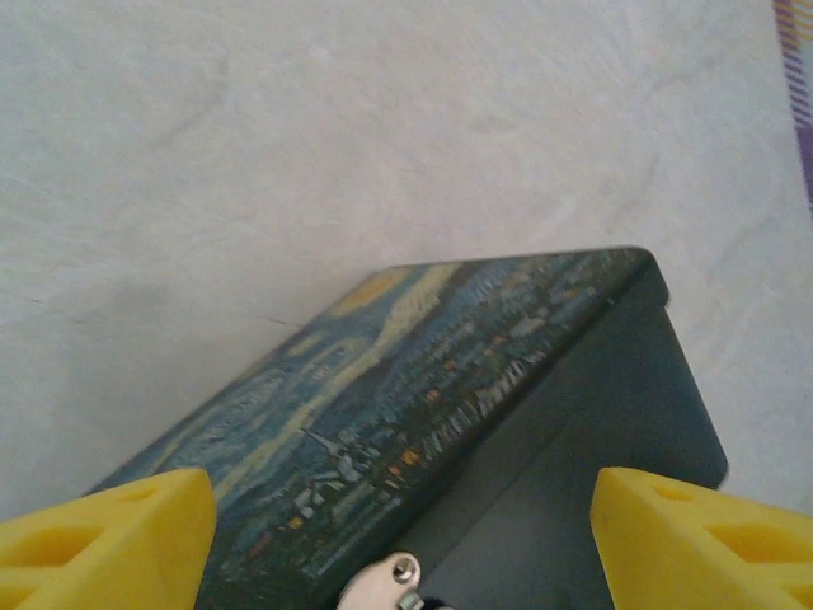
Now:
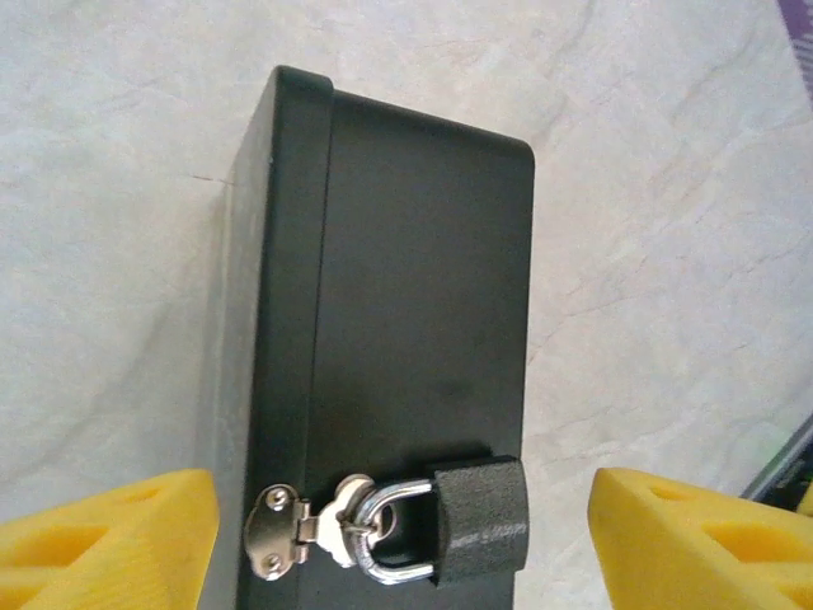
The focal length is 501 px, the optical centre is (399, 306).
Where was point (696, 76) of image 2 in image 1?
[732, 238]
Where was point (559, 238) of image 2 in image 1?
hidden
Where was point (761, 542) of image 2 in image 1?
on the gripper
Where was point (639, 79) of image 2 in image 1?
[685, 238]
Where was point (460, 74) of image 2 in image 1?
[534, 225]
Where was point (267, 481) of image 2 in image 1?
moved
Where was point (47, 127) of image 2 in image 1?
[126, 260]
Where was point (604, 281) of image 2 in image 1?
hidden
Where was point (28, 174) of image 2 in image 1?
[98, 311]
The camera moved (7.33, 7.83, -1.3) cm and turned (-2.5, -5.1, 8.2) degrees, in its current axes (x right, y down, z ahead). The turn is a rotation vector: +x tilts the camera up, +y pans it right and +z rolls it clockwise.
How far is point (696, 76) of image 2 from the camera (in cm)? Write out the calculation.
In image 1: (732, 238)
Lens distortion: small
With the camera's turn undone = (732, 238) rotated by (2.5, 5.1, -8.2) degrees = (788, 156)
Parallax in x = 788 - 696 = 92 px
Pixels from centre = 788 - 399 = 389 px
Depth = (focal length * move right - pixels from centre * move ahead) / parallax = (501 * 7.33 - 389 * (-1.3)) / 92 = (3672.33 - (-505.7)) / 92 = 4178.03 / 92 = 45.4 cm
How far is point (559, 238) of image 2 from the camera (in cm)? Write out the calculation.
In image 1: hidden, so can't triangulate
Depth by eye ~ 38.6 cm
